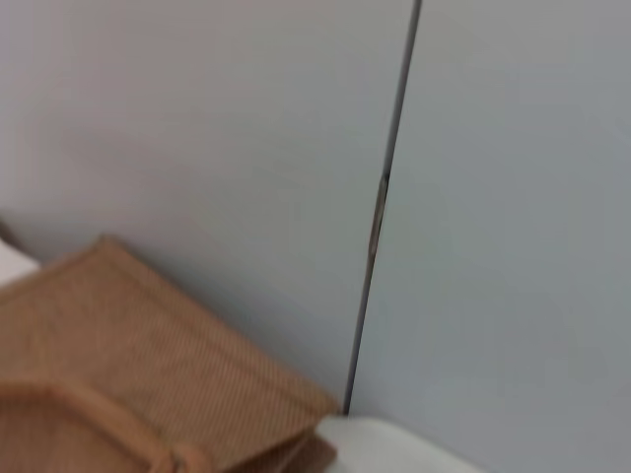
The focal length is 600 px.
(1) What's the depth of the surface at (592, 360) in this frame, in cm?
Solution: It's about 28.7 centimetres away.
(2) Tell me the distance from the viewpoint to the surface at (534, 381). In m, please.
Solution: Its depth is about 0.310 metres.
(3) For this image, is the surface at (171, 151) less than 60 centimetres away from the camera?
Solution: yes
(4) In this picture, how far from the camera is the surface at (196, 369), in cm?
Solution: The surface at (196, 369) sits about 39.5 centimetres away.
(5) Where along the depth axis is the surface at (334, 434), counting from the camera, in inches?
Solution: It's 14.8 inches away.
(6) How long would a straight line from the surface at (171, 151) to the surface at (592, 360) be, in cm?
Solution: About 27.8 centimetres apart.
